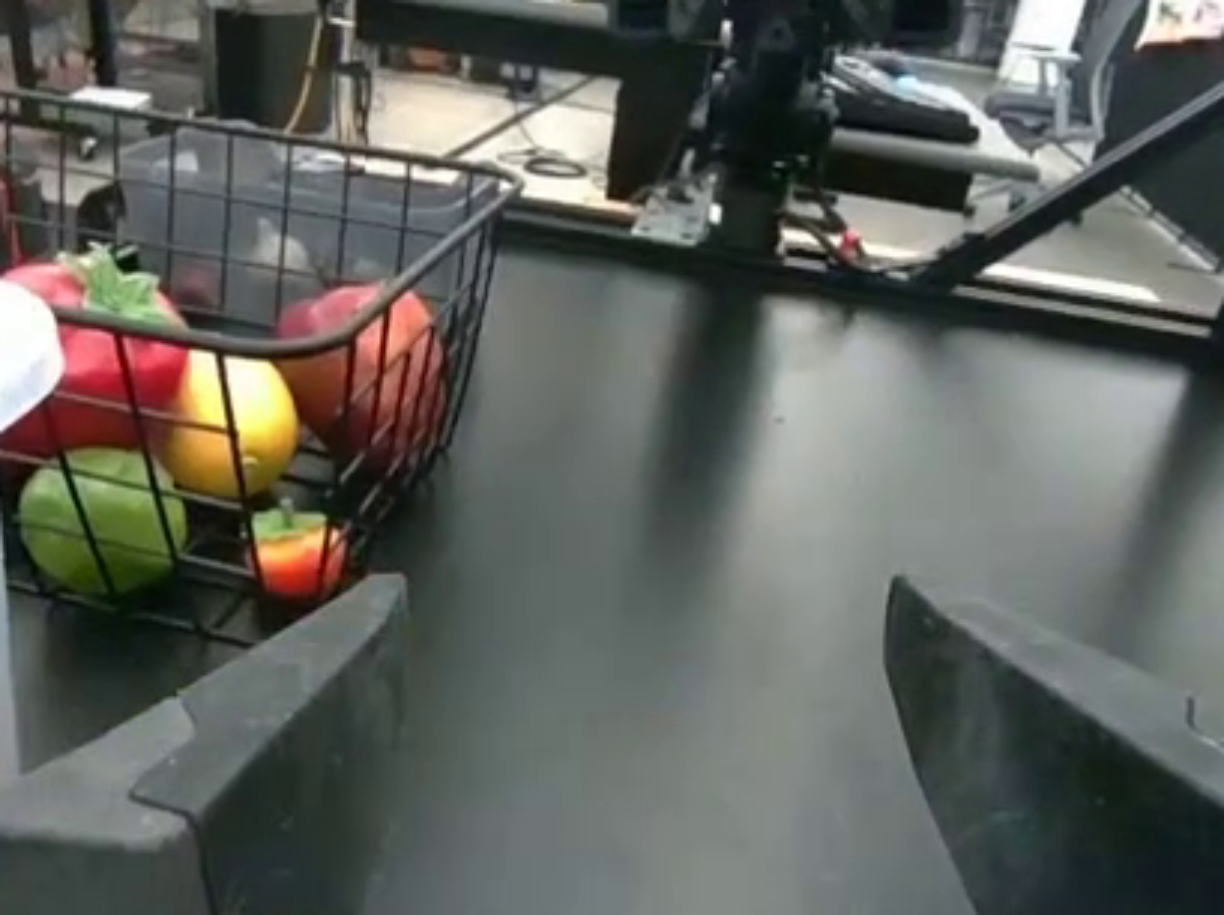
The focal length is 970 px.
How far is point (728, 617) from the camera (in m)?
0.36
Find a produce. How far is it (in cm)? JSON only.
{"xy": [127, 515], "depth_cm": 31.2}
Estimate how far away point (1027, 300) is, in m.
0.71
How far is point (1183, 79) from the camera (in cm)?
468.5
